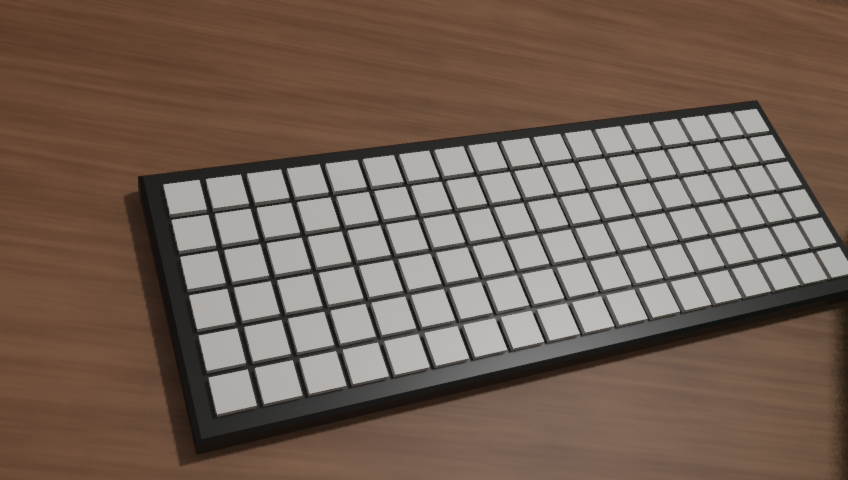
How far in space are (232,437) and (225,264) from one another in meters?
0.08

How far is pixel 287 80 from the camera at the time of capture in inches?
18.96

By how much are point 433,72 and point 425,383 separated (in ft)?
0.63

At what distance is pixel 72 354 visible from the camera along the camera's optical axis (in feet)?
1.24

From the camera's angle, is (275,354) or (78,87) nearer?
(275,354)

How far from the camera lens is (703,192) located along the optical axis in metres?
0.49

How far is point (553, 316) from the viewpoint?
1.398 ft

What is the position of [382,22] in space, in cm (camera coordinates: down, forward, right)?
(-12.3, 52.1, -2.4)

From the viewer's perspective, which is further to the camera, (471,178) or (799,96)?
(799,96)

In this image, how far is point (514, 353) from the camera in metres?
0.41

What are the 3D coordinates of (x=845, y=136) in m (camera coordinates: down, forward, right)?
(-0.064, 0.569, 0.261)

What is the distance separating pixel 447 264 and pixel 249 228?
9.2 centimetres

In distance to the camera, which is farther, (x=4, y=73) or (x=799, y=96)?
(x=799, y=96)

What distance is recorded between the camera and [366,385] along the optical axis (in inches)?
15.29

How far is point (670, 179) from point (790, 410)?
0.13m

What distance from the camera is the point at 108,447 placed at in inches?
14.28

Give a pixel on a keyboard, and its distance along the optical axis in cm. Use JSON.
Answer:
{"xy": [474, 261], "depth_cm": 43.5}

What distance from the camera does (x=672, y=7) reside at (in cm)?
59.2
